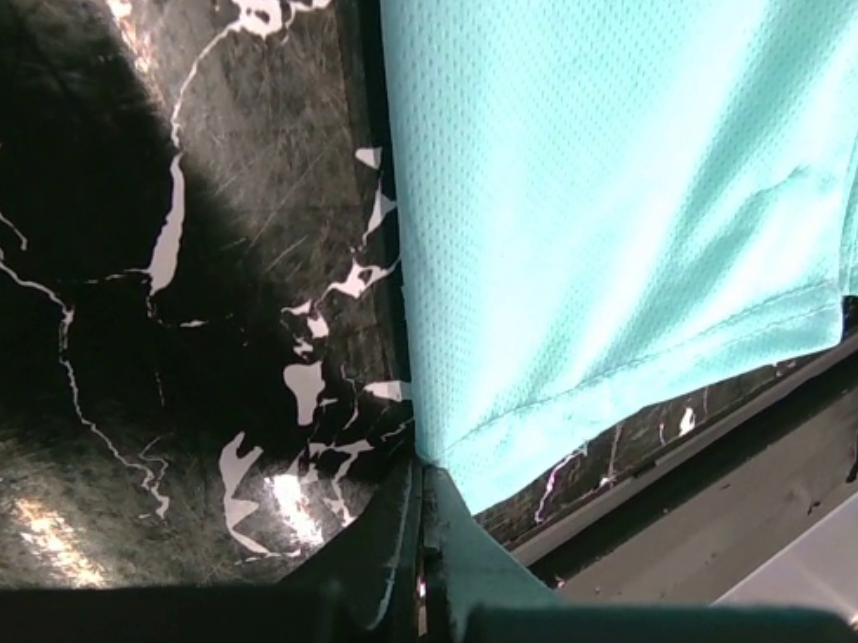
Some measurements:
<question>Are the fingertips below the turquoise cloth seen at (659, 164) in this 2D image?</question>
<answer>yes</answer>
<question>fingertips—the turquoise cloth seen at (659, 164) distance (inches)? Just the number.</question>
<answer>3.2</answer>
